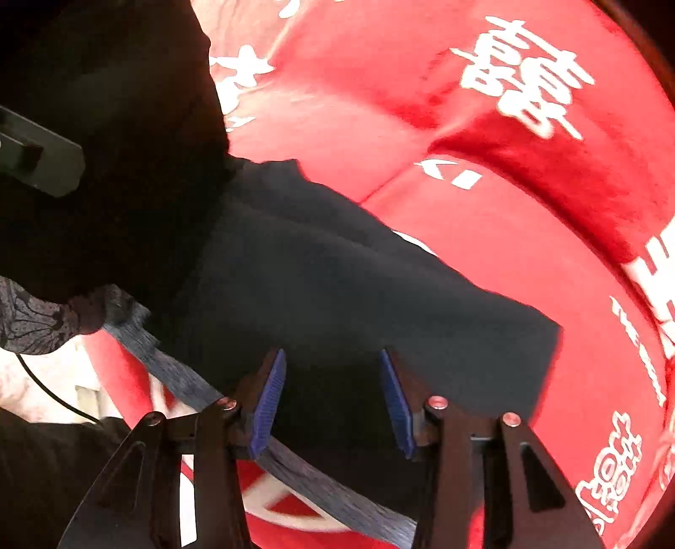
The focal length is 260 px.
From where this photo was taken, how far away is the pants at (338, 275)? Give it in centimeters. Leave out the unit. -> 14.7
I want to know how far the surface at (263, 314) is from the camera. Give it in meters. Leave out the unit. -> 0.141
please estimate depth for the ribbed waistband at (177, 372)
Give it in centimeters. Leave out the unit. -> 13.0
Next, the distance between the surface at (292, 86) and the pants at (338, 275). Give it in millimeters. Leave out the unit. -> 328
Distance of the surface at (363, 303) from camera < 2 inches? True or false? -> false
